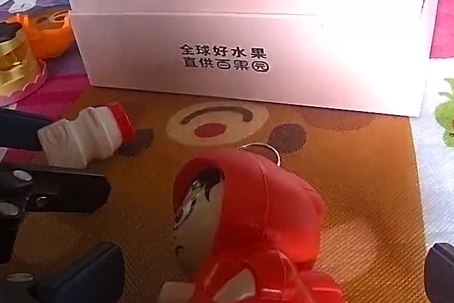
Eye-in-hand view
To slide the orange toy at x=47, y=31 away from the centre of the photo, which side of it should you push on, left or right? -> right
In a depth visualization where nearer surfaces are drawn brighter, which would appear darker, the bottle at x=78, y=142 or the orange toy? -> the orange toy
With two side-by-side cameras at this spot, which would have the bigger pixel offset between views: the bottle at x=78, y=142 or the orange toy? -> the bottle
